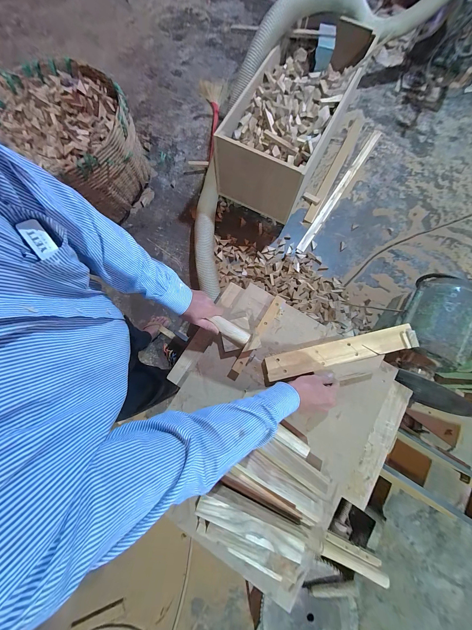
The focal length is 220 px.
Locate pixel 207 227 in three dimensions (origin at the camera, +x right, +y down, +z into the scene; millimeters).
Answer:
(-212, -645, 1618)

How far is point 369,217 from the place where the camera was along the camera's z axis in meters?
1.764

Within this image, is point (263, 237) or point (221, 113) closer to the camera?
point (263, 237)

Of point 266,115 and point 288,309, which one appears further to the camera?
point 266,115

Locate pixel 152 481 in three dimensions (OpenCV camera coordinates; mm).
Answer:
(-112, 222, 292)

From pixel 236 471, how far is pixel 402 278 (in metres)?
1.798

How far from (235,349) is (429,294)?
0.674 m

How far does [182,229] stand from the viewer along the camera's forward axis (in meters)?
1.676

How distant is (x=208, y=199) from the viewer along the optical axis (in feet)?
5.601

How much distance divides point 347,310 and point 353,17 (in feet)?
6.387

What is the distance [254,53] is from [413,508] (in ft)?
10.919

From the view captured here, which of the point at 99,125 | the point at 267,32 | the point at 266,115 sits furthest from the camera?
the point at 267,32

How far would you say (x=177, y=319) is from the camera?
147.7 cm

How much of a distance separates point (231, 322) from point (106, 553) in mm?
462

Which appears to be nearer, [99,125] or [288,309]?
[288,309]

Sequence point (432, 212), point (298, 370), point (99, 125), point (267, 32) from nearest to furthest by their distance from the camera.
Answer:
1. point (298, 370)
2. point (99, 125)
3. point (267, 32)
4. point (432, 212)

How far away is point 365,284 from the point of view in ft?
5.295

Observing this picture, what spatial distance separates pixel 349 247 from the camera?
1.666m

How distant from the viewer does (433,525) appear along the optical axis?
51.58 inches

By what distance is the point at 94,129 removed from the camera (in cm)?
114.7

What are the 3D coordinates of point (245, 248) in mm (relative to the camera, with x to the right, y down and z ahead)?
(67, -492, 1613)

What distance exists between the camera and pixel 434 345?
649 millimetres

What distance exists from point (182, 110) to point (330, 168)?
1.397 m
